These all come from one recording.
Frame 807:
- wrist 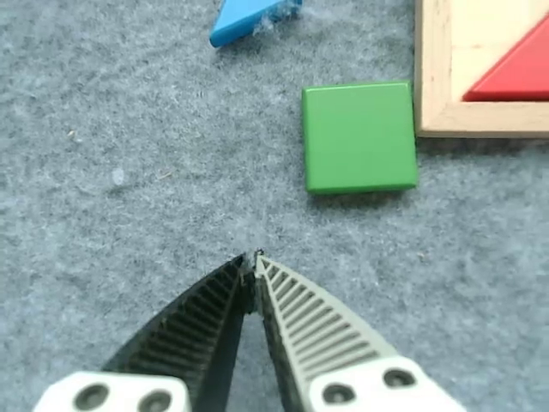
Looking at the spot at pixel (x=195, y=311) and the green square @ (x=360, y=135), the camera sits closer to the spot at pixel (x=195, y=311).
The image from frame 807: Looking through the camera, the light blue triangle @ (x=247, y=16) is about 131mm away.
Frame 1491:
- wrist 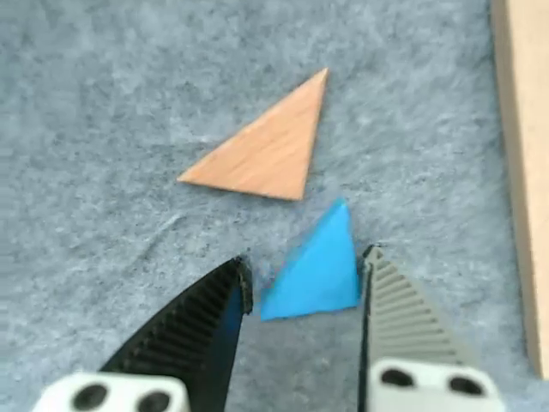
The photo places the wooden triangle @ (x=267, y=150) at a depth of 100mm.
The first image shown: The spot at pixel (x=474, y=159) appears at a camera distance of 132mm.
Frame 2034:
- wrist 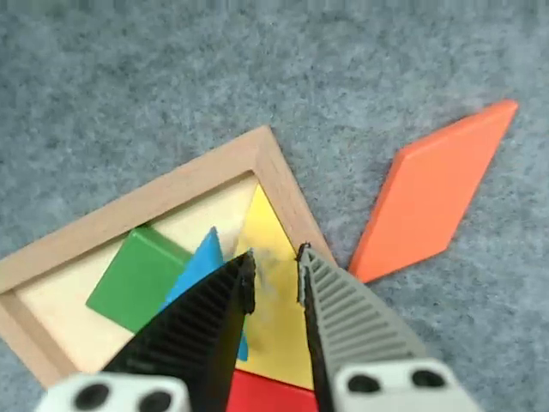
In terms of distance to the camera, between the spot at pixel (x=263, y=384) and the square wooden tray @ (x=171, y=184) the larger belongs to the spot at pixel (x=263, y=384).
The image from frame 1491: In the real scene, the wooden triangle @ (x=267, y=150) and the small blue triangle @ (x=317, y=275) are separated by 43mm, point to point.
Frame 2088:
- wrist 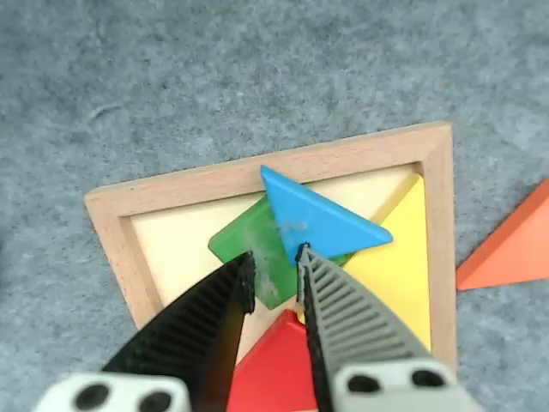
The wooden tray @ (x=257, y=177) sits 126mm from the camera.
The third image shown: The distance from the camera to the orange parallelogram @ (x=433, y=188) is 120mm.
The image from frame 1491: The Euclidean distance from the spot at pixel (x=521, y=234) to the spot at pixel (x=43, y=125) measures 139mm.
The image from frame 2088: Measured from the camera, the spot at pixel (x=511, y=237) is 133mm away.
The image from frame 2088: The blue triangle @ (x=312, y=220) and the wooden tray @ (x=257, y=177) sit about 23mm from each other.
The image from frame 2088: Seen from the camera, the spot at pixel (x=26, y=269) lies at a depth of 151mm.
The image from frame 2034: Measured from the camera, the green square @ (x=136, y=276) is 131mm away.
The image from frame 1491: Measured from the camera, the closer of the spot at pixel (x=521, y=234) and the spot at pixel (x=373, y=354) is the spot at pixel (x=373, y=354).
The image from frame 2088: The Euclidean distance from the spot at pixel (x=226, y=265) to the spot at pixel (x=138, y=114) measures 57mm.
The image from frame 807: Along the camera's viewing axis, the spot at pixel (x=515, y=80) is 123mm out.
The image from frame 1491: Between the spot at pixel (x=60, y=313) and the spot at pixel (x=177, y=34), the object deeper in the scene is the spot at pixel (x=60, y=313).
